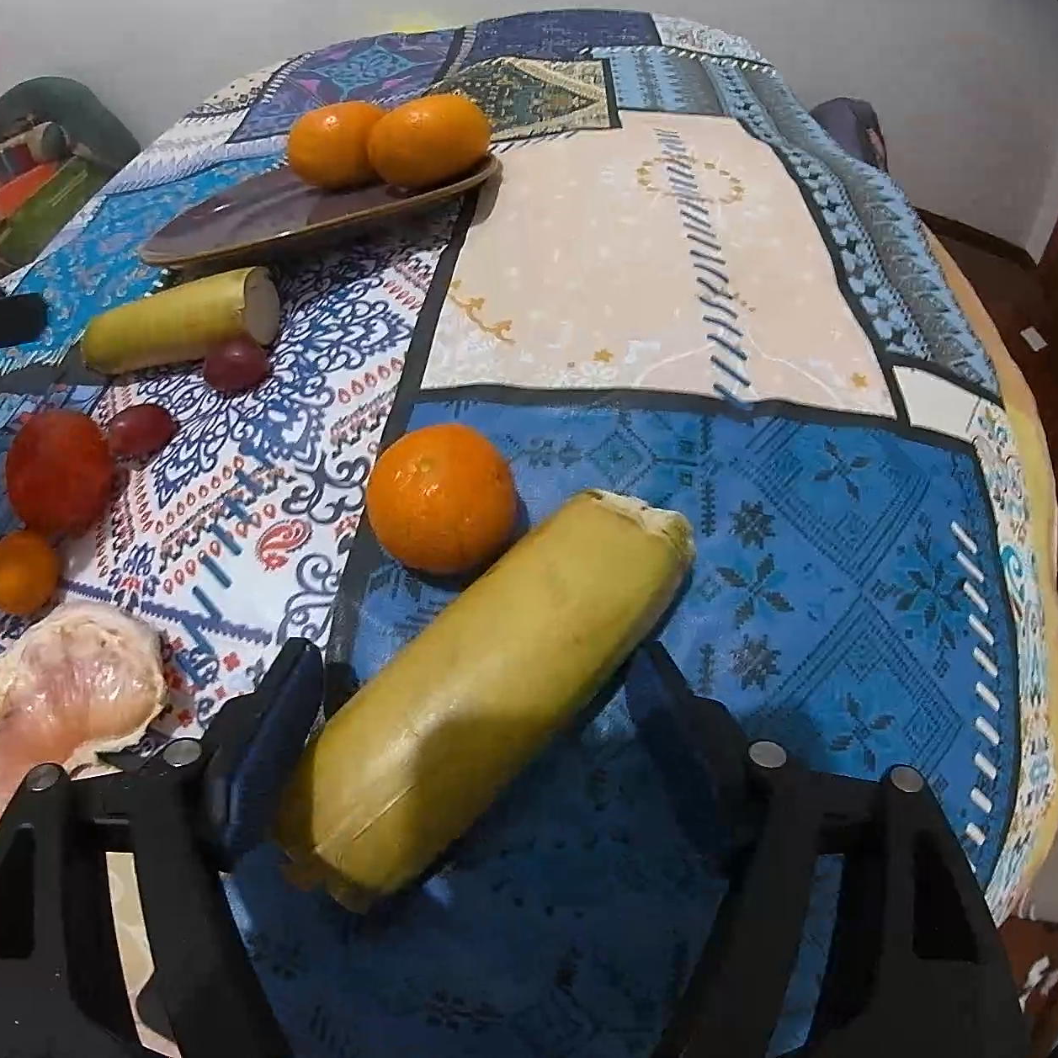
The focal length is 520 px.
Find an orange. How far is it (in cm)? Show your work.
Location: (442, 490)
Endpoints: (422, 428), (458, 572)
Span in the image = sqrt((458 - 422)^2 + (572 - 428)^2) = 148 px
Real span: about 3.6 cm
Distance from the camera = focal length * real span / span in the image = 520 * 3.6 / 148 = 12.6 cm
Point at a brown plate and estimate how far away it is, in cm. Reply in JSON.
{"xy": [273, 212], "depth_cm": 25.5}
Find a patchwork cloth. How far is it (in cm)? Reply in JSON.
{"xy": [689, 307], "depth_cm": 16.1}
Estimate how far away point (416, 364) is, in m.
0.168
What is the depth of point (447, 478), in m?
0.119
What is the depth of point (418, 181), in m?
0.221
